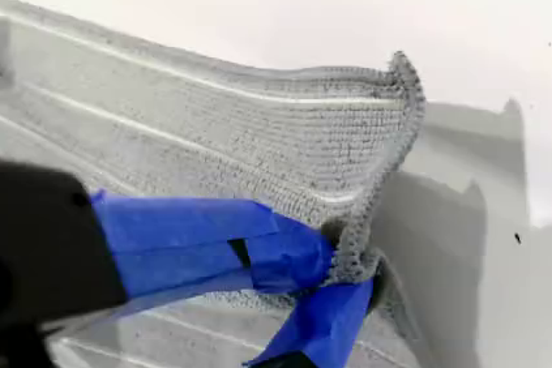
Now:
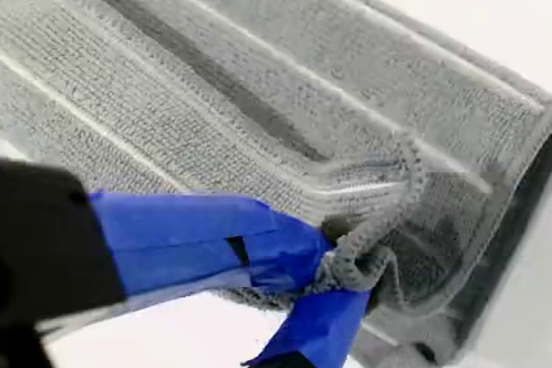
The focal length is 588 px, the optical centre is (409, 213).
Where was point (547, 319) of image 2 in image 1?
out of view
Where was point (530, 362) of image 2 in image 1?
out of view
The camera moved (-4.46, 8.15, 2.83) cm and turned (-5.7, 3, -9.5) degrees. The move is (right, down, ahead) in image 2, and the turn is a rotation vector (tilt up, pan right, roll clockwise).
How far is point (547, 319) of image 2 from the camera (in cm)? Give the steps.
In image 1: out of view, so can't triangulate
Depth ≈ 17.6 cm
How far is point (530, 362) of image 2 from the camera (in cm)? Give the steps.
In image 1: out of view, so can't triangulate
Depth ≈ 17.9 cm
